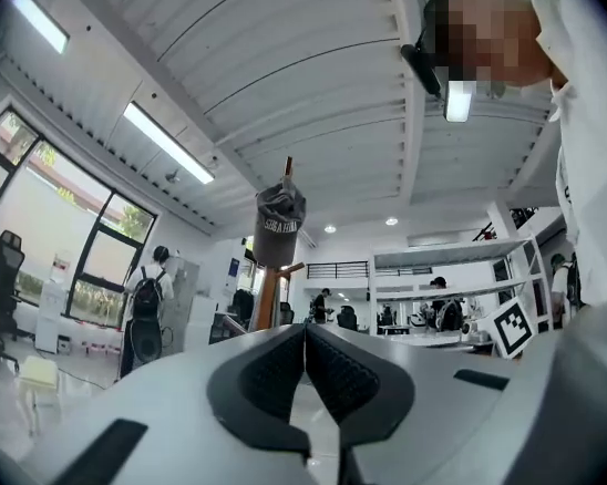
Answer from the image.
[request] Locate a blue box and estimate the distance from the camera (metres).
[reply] I don't see any blue box in this image.
[request] How far is the surface at (349, 300) from where the picture was taken?
[reply] 6.5 m.
[request] does the dark grey cap sit closer to the lens than the surface at (288, 310) does
Yes or no?
[reply] Yes.
